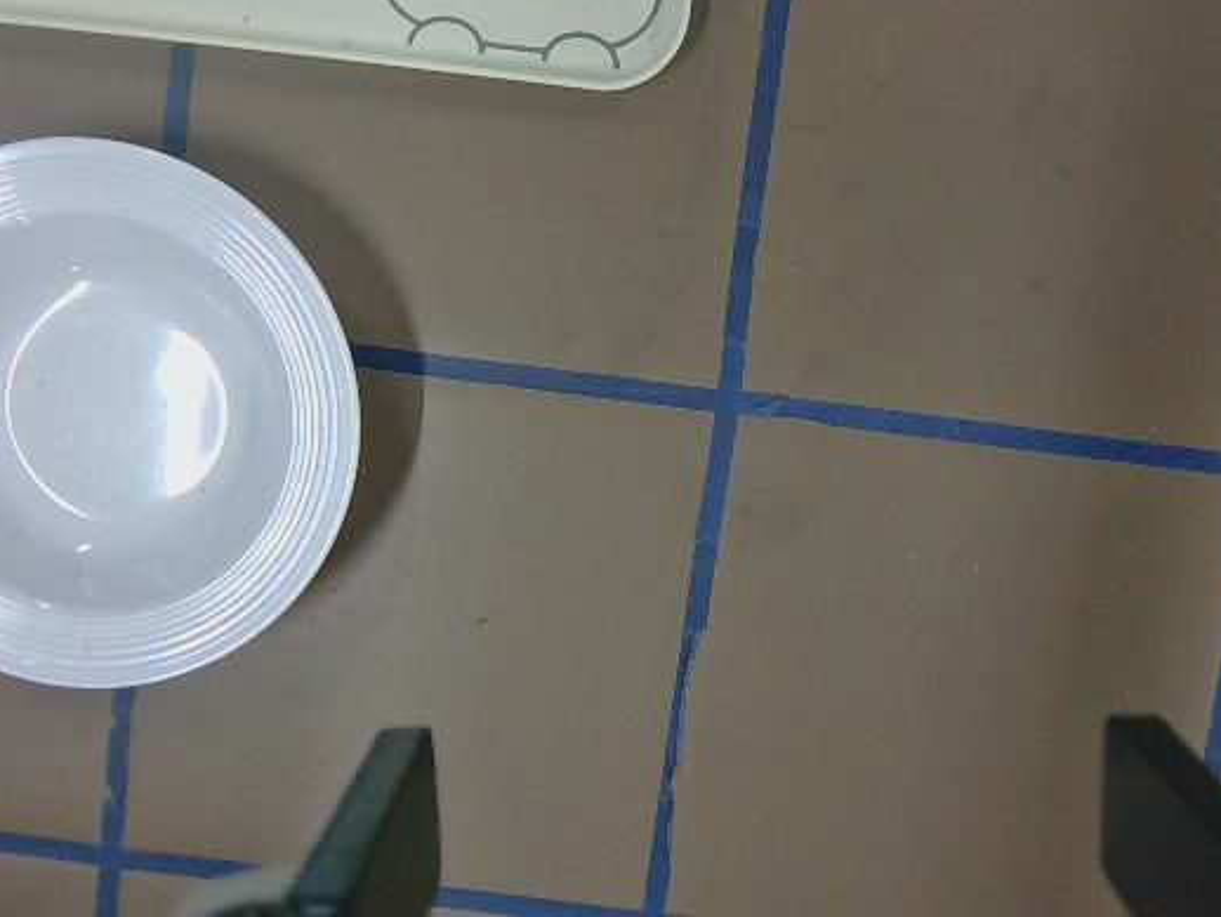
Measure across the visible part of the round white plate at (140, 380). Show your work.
Physical size ~ 21.7 cm
Edge pixels: (141, 149), (141, 682)
Size in pixels = 682 - 149 = 533 px
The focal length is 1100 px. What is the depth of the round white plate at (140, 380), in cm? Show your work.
Depth = focal length * physical size / size in pixels = 1100 * 21.7 / 533 = 44.8 cm
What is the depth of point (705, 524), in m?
0.48
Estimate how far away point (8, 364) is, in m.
0.46
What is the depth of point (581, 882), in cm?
49.2
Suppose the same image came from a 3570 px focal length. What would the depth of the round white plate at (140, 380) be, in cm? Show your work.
Depth = focal length * physical size / size in pixels = 3570 * 21.7 / 533 = 145.3 cm
